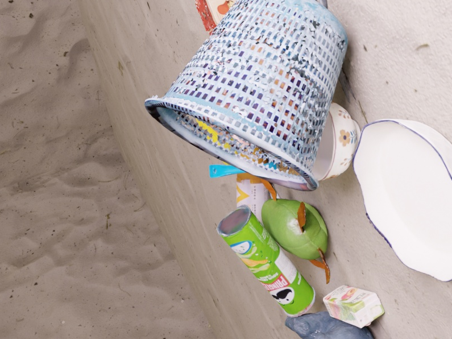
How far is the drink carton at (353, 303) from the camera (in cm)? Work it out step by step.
Edge pixels: (326, 294), (381, 315)
True size parallel to the image plane ≈ 10.2 cm
Size in the image = √((381 - 326)² + (315 - 294)²) = 59 px
Focal length ≈ 520 px
Depth = focal length × true size / size in the image = 520 × 10.2 / 59 = 89.9 cm
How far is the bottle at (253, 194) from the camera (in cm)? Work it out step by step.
Edge pixels: (259, 178), (259, 221)
True size parallel to the image plane ≈ 9.0 cm
Size in the image = 221 - 178 = 43 px
Depth = focal length × true size / size in the image = 520 × 9.0 / 43 = 108.8 cm
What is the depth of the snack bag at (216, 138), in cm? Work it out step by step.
Edge pixels: (192, 115), (245, 145)
True size parallel to the image plane ≈ 13.9 cm
Size in the image = √((245 - 192)² + (145 - 115)²) = 61 px
Depth = focal length × true size / size in the image = 520 × 13.9 / 61 = 118.5 cm
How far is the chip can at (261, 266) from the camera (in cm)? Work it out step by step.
Edge pixels: (228, 213), (308, 310)
True size parallel to the image plane ≈ 22.7 cm
Size in the image = √((308 - 228)² + (310 - 213)²) = 126 px
Depth = focal length × true size / size in the image = 520 × 22.7 / 126 = 93.7 cm
